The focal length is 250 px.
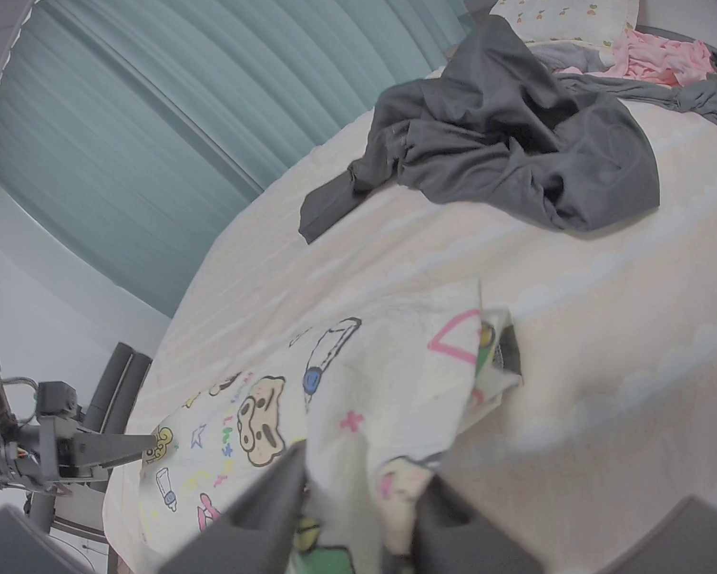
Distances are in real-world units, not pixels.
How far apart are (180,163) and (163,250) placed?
73.1 centimetres

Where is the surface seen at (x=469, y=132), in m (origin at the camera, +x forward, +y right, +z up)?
(0.211, 0.108, 0.151)

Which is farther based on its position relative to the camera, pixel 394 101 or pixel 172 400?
pixel 172 400

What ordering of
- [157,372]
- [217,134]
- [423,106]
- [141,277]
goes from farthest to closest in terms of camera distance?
[141,277] → [217,134] → [157,372] → [423,106]

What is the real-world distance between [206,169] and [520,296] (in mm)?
1698

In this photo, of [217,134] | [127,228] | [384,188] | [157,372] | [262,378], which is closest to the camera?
[262,378]

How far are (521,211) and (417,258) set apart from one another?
9.7 cm

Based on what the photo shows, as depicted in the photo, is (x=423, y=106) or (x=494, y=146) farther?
(x=423, y=106)

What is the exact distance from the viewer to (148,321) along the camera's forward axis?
178.8cm

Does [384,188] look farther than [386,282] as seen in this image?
Yes

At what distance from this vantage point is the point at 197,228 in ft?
5.000

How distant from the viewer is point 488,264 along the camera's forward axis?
176mm

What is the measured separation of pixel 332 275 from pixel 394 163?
0.160 m

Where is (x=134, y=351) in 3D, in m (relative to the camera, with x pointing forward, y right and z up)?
(1.573, -1.912, -0.508)

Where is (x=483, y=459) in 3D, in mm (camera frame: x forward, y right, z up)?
(102, 67, -87)

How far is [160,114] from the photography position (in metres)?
1.002

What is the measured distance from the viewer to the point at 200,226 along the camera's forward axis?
1.523 metres

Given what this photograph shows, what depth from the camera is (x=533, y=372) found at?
0.379ft

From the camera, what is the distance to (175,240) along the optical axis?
1548 millimetres

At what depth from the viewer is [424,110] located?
24.1 centimetres

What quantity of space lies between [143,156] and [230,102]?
2.203 feet

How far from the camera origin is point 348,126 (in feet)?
3.190

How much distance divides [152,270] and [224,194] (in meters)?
1.004
